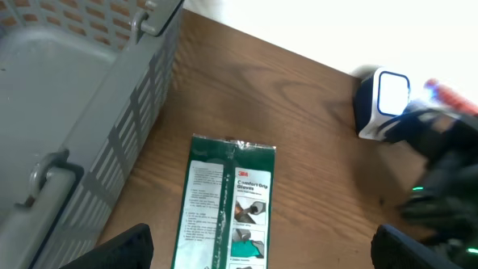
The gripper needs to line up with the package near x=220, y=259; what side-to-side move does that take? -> left: 5.9 cm
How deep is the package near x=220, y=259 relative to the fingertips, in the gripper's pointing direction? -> 19.6 cm
